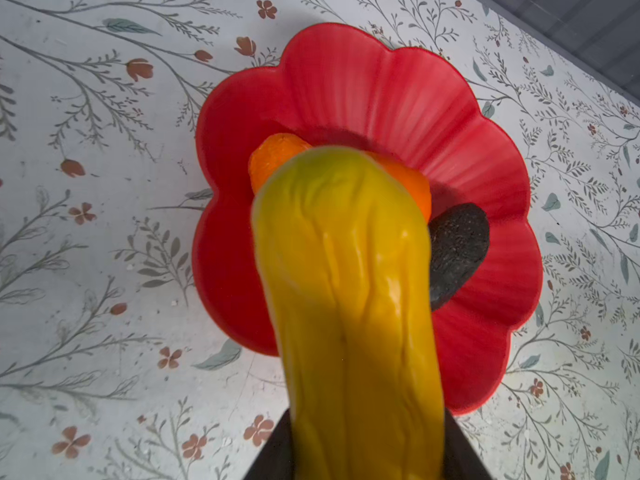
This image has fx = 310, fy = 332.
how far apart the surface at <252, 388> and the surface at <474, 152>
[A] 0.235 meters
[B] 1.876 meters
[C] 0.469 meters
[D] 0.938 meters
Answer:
A
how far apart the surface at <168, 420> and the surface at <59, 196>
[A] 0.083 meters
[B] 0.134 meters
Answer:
B
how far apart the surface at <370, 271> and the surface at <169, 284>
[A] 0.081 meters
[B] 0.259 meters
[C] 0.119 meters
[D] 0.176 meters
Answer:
D
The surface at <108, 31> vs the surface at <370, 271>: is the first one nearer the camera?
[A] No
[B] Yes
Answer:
A
